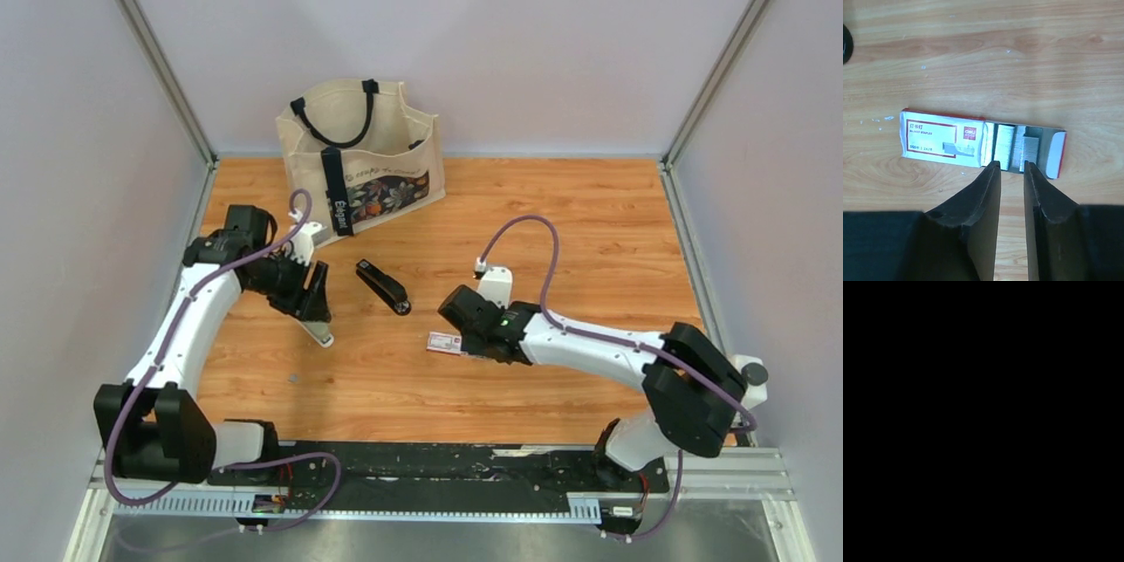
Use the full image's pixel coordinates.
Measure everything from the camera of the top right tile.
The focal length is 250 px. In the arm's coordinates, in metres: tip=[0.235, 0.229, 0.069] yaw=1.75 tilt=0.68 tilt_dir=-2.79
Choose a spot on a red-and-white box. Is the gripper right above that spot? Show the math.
Red-and-white box: at (942, 140)
Where the gripper would land: (1013, 150)
Error right in the image ≈ -0.056 m
Error up in the image ≈ 0.007 m
Image right, in the arm's axes = (cos(yaw), sin(yaw)) = (cos(1.75), sin(1.75)) = (-0.178, 0.984)
Image up, in the arm's axes = (-sin(yaw), cos(yaw)) = (-0.984, -0.178)
Move = error right × image right + error up × image up = -0.056 × (-0.178, 0.984) + 0.007 × (-0.984, -0.178) = (0.003, -0.056) m
New position = tip + move = (0.235, 0.229) + (0.003, -0.056) = (0.238, 0.173) m
Distance to move = √(0.003² + (-0.056)²) = 0.056 m
Lined up (within 0.02 m)? 0.056 ≥ 0.02, so no
